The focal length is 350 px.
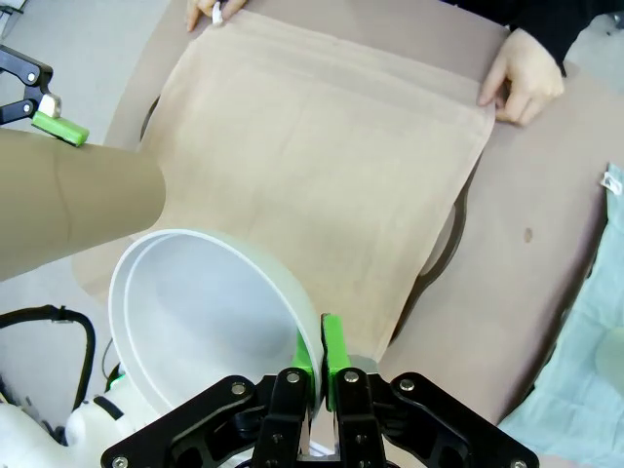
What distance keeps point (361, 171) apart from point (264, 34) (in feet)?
0.766

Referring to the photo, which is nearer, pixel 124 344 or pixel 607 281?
pixel 124 344

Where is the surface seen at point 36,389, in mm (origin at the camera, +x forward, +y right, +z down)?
(1821, -2020, 1065)

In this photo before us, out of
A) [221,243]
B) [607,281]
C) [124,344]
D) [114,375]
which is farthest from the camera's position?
[114,375]

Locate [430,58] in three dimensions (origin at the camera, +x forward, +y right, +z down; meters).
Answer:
(0.373, 0.138, -0.222)

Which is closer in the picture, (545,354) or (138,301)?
(138,301)

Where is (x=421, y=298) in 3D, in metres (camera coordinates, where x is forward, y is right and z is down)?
(0.388, 0.120, 0.065)

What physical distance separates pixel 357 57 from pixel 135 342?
38.9 cm

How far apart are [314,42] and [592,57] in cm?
37.8

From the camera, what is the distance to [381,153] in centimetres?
38.8

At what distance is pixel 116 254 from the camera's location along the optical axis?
0.487 meters

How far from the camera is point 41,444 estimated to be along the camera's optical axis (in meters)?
0.327

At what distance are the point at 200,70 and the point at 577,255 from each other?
54.3 cm

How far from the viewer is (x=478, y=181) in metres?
0.369

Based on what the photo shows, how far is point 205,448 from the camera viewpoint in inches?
3.45

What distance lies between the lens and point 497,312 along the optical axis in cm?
36.9

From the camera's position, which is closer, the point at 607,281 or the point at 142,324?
the point at 142,324

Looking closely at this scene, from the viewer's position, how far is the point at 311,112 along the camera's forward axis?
0.404 m

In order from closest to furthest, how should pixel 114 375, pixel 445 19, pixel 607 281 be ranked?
1. pixel 607 281
2. pixel 445 19
3. pixel 114 375

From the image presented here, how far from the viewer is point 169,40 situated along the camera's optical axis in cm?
45.3

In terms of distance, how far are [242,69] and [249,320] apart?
0.374 m

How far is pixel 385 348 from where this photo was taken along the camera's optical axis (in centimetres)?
37.5

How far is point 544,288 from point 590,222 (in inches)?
3.96
